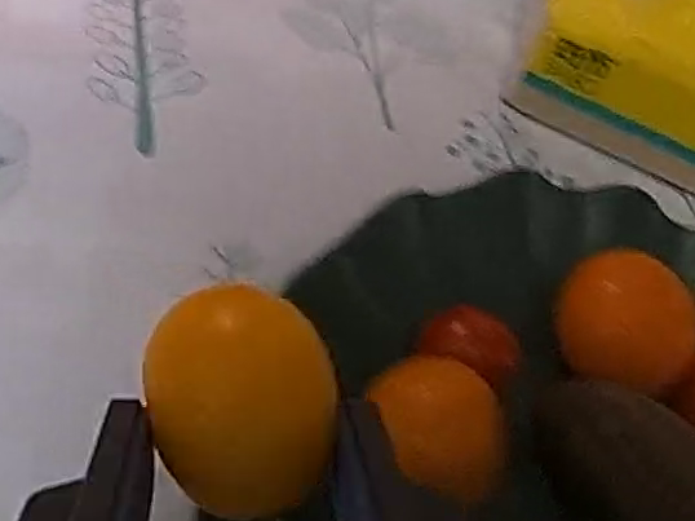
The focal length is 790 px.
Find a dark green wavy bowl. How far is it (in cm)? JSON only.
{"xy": [499, 244], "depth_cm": 22.7}
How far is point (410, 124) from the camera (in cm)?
28.7
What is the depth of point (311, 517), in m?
0.168
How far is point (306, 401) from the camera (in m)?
0.112
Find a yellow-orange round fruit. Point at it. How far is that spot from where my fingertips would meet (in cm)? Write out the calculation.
Where the fingertips would meet: at (246, 434), depth: about 12.9 cm
Yellow-orange round fruit: at (240, 385), depth: about 11.0 cm
Ahead = object depth - fingertip depth = 11.0 - 12.9 = -1.9 cm
Right of the fingertips: about -0.1 cm
Down from the fingertips: about -1.3 cm
Distance = sqrt(ahead^2 + right^2 + down^2) = sqrt((-1.9)^2 + (-0.1)^2 + (-1.3)^2) = 2.3 cm
